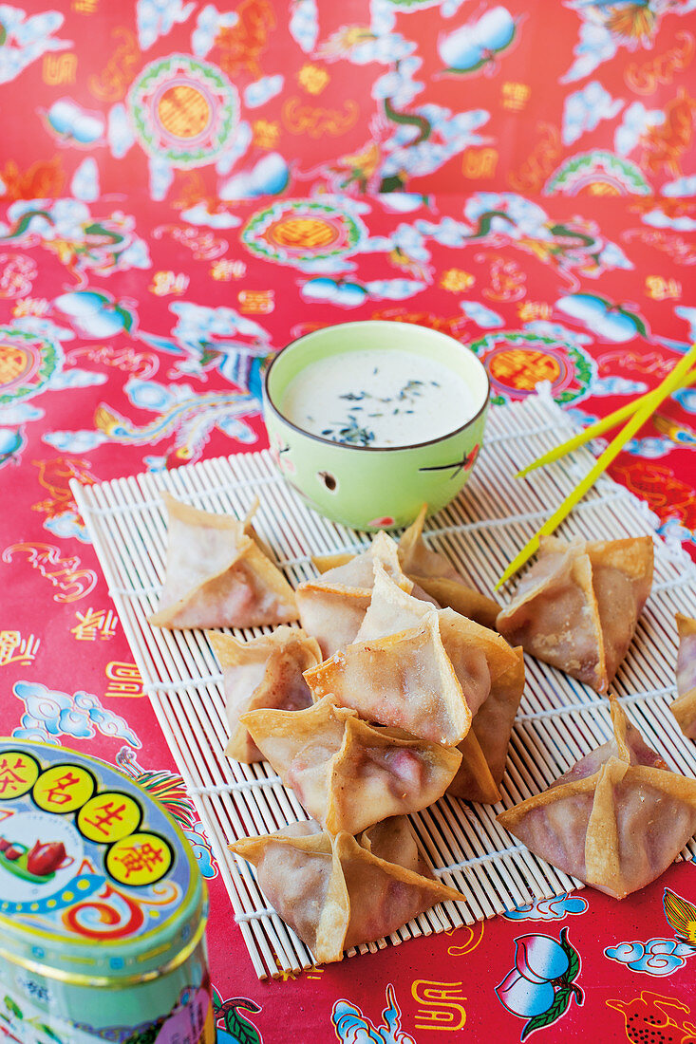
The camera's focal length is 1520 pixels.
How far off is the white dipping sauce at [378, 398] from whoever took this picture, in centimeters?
about 75.3 cm
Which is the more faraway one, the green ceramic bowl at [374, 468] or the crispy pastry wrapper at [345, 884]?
the green ceramic bowl
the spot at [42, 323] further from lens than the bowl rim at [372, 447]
yes
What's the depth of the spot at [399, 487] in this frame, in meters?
about 0.716 m
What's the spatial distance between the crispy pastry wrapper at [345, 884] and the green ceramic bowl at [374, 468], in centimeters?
about 21.2 cm
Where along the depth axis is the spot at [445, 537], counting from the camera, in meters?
about 0.761 m
